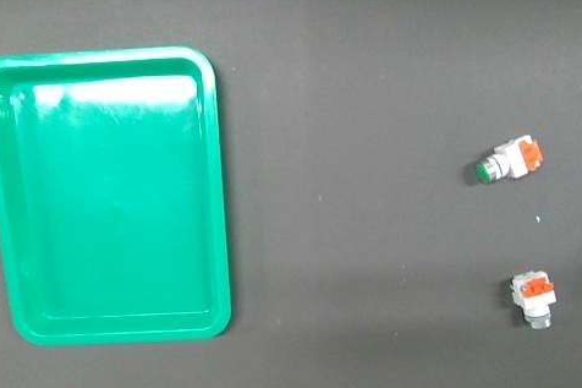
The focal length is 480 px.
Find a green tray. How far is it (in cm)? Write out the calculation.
Position in the image: (102, 141)
Opposite edges: (93, 51), (113, 342)
Apparent size = sqrt((113 - 93)^2 + (342 - 51)^2) = 292 px
Real size: about 33.3 cm
Depth = focal length * real size / apparent size = 480 * 33.3 / 292 = 54.7 cm
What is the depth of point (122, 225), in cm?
56.9
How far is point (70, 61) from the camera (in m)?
0.513
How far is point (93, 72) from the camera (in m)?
0.528
